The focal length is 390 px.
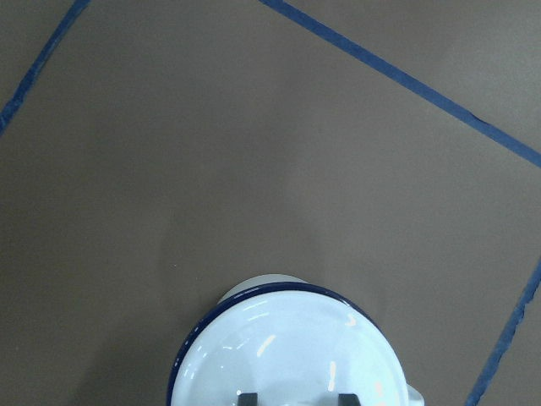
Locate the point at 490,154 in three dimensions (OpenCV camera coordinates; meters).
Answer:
(0.169, -0.039, 0.301)

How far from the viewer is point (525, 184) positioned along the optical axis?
30.0cm

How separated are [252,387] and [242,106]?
0.647 feet

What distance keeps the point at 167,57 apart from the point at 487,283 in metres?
0.295

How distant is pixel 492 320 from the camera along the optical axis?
0.962 feet

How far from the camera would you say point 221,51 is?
0.297 m

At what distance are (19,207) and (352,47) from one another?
0.275 m

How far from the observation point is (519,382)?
0.956 ft

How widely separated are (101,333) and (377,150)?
242 millimetres

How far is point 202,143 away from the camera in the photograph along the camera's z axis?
292 millimetres

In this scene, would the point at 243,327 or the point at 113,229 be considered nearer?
the point at 243,327

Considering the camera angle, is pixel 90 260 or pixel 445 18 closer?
pixel 90 260

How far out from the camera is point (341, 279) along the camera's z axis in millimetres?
290

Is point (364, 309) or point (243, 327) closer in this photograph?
point (243, 327)

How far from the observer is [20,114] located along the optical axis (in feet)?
0.946

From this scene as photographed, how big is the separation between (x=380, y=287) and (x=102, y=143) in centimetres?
23.1

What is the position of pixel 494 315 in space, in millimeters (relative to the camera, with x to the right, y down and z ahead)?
(168, 83, 294)

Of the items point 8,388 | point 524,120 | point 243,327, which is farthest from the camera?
point 524,120

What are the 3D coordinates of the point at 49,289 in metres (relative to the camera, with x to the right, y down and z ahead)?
(-0.158, 0.061, 0.281)

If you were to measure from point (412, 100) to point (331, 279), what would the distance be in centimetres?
15.0

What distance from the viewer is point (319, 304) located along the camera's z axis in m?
0.183

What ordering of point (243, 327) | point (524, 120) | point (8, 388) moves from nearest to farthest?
1. point (243, 327)
2. point (8, 388)
3. point (524, 120)

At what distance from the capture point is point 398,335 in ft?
0.948
